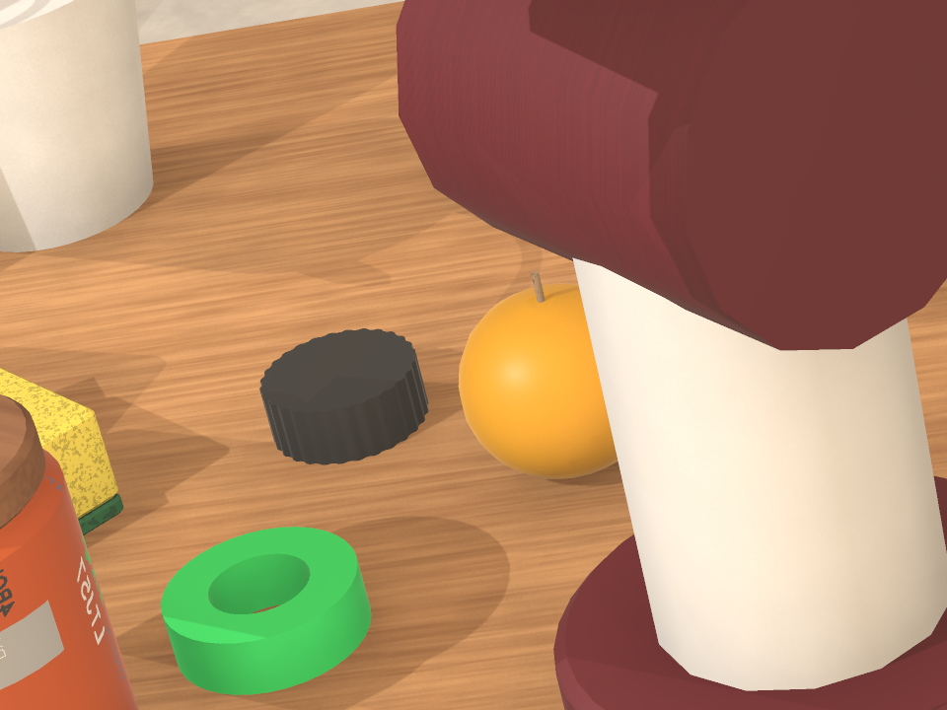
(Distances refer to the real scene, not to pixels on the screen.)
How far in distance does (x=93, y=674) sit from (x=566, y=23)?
25.7 cm

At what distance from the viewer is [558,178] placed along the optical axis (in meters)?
0.810

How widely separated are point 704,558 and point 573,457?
0.571 feet

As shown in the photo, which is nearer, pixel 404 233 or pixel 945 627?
pixel 945 627

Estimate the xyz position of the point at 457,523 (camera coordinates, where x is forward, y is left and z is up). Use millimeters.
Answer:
(1059, 5, -53)

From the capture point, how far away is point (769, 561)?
86.4 centimetres

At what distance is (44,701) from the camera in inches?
36.68

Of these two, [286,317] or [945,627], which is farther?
[286,317]

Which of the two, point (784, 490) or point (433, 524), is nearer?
point (784, 490)

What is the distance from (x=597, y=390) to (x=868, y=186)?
0.241 meters

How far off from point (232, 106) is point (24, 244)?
0.125 meters

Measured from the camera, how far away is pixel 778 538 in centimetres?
86.0

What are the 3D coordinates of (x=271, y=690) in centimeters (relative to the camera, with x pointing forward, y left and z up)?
(99.8, 6.0, -10.0)

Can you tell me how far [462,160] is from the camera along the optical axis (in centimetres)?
84.9

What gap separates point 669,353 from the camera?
0.839 m

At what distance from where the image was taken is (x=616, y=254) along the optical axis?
81.3 cm

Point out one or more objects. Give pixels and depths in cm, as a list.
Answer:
- cap (344,396): 110.2 cm

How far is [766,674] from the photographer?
2.900 ft
